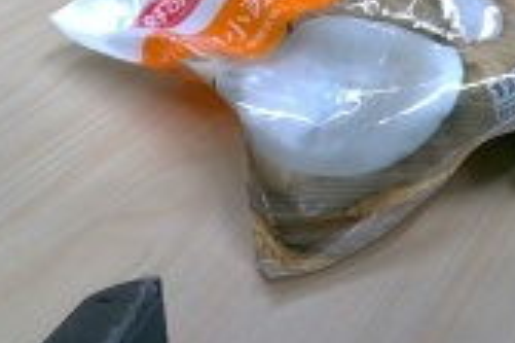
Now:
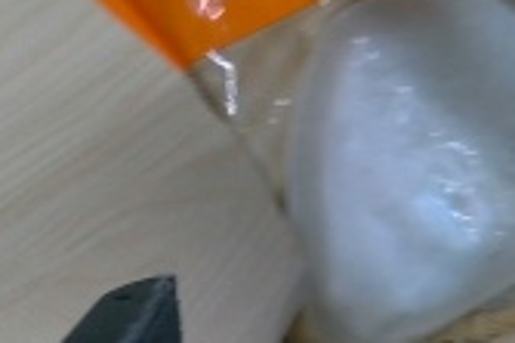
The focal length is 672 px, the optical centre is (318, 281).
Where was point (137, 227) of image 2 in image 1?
[173, 178]
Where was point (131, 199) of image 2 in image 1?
[167, 158]
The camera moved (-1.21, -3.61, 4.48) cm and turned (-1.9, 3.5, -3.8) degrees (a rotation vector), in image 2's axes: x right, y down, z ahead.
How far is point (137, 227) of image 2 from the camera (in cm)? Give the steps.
Same point in image 1: (173, 178)
Lens distortion: small
Without the rotation = (173, 178) rotated by (1.9, -3.5, 3.8) degrees = (137, 142)
Parallax in y = 142 − 227 = -85 px
Pixels from centre = 142 − 281 = -139 px
Depth = (focal length × move down − pixels from centre × move ahead) ÷ parallax = (672 × (-3.61) − (-139) × 4.48) ÷ (-85) = (-2425.92 − (-622.72)) ÷ (-85) = -1803.2 ÷ (-85) = 21.2 cm
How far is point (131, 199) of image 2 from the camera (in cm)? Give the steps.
Same point in image 1: (167, 158)
Lens distortion: small
Without the rotation = (167, 158) rotated by (1.9, -3.5, 3.8) degrees = (132, 121)
Parallax in y = 121 − 199 = -78 px
Pixels from centre = 121 − 281 = -160 px
Depth = (focal length × move down − pixels from centre × move ahead) ÷ parallax = (672 × (-3.61) − (-160) × 4.48) ÷ (-78) = (-2425.92 − (-716.8)) ÷ (-78) = -1709.12 ÷ (-78) = 21.9 cm
